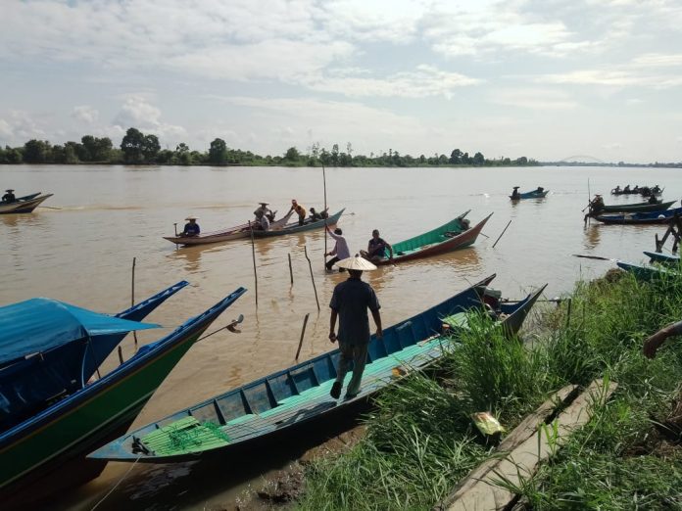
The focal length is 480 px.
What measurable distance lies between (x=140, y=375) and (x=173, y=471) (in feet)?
3.48

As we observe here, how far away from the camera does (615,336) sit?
5250 millimetres

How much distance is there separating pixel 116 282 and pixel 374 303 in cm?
969

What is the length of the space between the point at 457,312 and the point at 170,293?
14.3 ft

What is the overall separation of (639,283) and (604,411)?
4379 millimetres

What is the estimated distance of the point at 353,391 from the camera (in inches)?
210

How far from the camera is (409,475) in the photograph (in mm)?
3643

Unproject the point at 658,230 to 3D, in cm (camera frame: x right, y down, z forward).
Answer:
(1419, -112, 2141)

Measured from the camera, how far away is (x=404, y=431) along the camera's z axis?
4.00 metres

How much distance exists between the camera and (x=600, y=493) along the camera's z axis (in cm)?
268

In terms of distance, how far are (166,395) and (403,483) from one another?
412cm

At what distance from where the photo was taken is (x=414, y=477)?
3574 millimetres

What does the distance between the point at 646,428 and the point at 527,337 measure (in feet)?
12.5

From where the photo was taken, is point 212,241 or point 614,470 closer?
point 614,470

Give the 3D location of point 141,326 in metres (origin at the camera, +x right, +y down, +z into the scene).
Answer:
(-2.10, 0.75, 5.04)

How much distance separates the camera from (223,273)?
528 inches

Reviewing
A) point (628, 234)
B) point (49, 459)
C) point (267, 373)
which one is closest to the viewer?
point (49, 459)

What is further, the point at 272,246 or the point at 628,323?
the point at 272,246

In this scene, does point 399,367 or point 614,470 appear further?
point 399,367

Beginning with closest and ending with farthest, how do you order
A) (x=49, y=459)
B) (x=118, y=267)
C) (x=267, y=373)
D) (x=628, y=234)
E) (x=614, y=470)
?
(x=614, y=470)
(x=49, y=459)
(x=267, y=373)
(x=118, y=267)
(x=628, y=234)

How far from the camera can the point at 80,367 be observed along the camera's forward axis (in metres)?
4.88

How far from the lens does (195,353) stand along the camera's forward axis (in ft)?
25.5

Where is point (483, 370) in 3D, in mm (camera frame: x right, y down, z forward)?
(1260, 1017, 4238)
